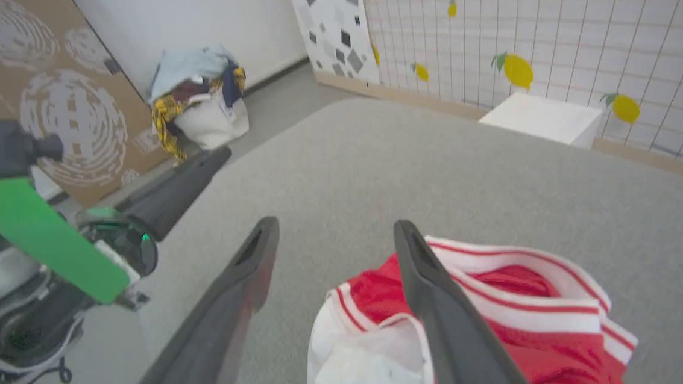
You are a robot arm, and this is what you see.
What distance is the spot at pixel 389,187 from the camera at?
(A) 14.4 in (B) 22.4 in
(A) 14.4 in
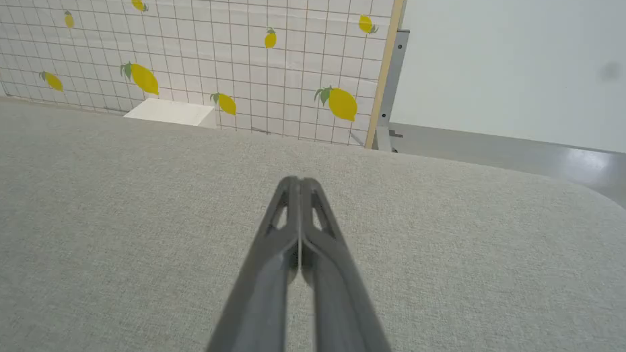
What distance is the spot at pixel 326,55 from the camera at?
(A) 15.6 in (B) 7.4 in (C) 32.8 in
(C) 32.8 in
